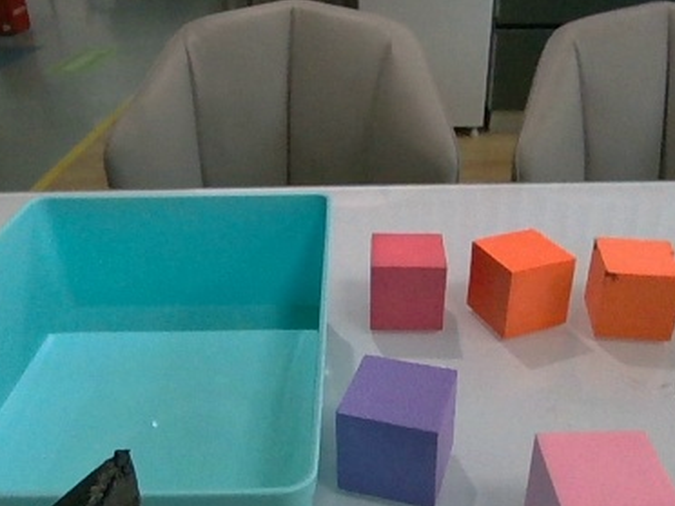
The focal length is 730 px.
Operator: From the camera, how far is the surface at (196, 106)?
Robot: 1.051 m.
Operator: From the camera, how far is the surface at (196, 443)?
Robot: 0.469 m.
Operator: From the camera, how far is the surface at (436, 301)?
Robot: 0.567 m.
